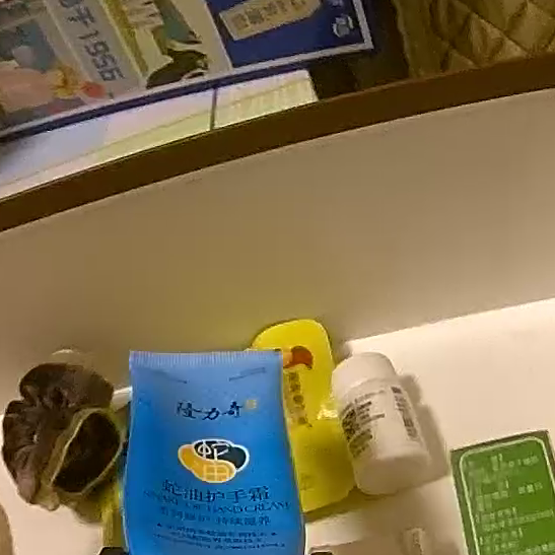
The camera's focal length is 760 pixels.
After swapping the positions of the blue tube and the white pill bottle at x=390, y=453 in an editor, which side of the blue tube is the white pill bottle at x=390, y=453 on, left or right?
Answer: left
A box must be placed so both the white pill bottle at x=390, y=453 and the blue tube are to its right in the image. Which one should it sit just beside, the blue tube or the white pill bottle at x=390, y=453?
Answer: the blue tube
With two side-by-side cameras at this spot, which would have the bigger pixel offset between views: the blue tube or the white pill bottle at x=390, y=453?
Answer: the blue tube
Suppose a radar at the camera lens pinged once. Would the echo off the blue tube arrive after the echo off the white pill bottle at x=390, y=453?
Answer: no
